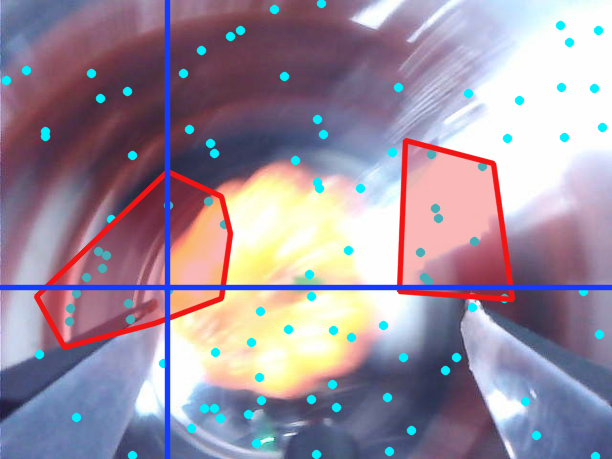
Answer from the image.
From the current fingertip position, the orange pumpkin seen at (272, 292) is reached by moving 13 mm to the left, 4 mm up and 5 mm forward.
